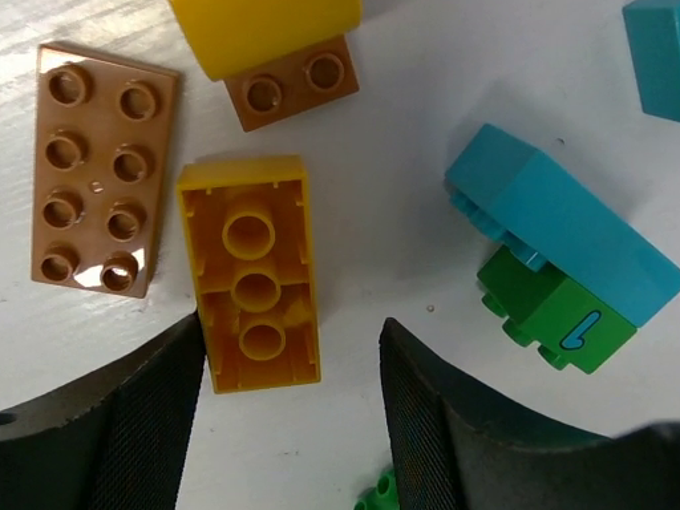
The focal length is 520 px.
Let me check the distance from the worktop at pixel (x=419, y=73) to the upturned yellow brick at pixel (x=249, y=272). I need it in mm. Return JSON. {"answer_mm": 70}
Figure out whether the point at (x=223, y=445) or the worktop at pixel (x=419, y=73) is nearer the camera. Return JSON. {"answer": "worktop at pixel (x=419, y=73)"}
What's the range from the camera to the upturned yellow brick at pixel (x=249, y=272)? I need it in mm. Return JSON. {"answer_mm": 131}
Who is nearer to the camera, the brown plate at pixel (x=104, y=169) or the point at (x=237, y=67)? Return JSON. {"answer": "point at (x=237, y=67)"}
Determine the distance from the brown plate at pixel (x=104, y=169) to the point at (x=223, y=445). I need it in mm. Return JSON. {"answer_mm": 109}
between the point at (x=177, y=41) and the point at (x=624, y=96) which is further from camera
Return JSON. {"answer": "point at (x=624, y=96)"}
